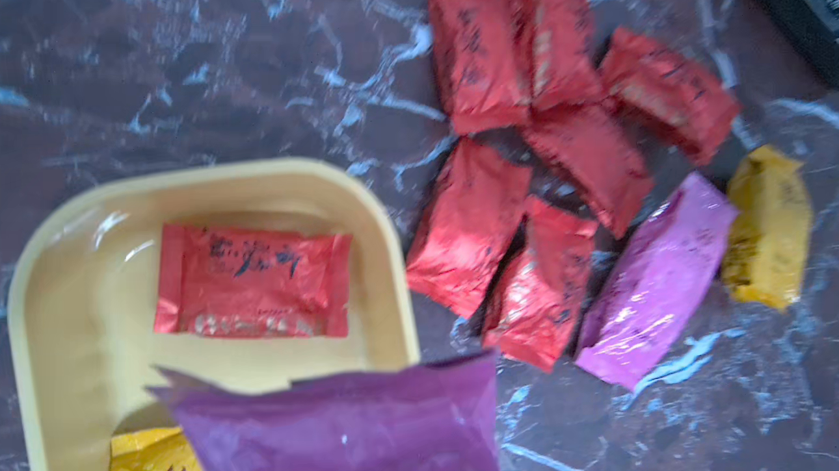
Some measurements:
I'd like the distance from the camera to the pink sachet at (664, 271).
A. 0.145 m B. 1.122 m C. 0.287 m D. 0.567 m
C.
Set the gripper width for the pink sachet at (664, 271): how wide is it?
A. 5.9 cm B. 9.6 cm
A.
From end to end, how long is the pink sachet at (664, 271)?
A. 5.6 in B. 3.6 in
A.
